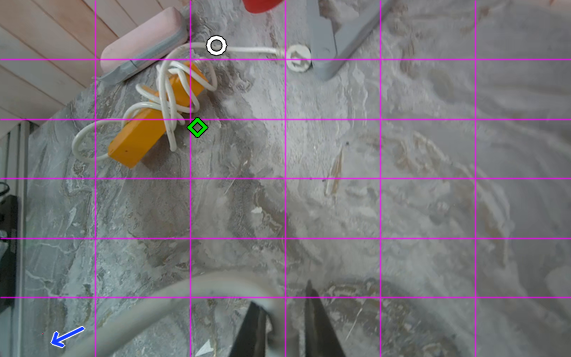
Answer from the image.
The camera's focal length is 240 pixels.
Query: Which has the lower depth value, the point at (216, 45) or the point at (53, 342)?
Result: point at (53, 342)
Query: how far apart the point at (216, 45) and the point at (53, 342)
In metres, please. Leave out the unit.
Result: 0.433
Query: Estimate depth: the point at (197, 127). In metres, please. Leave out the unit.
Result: 0.349
